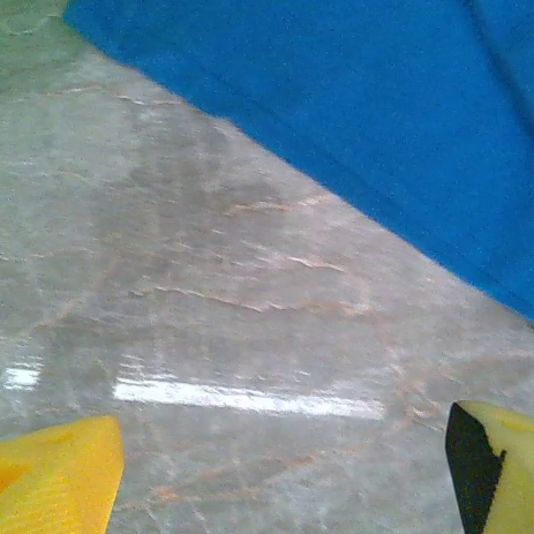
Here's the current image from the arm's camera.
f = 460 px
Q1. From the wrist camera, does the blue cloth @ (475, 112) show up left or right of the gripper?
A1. right

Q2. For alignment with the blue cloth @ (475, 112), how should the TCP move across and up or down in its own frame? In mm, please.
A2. right by 78, then up by 45

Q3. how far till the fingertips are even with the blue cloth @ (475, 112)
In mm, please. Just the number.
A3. 123

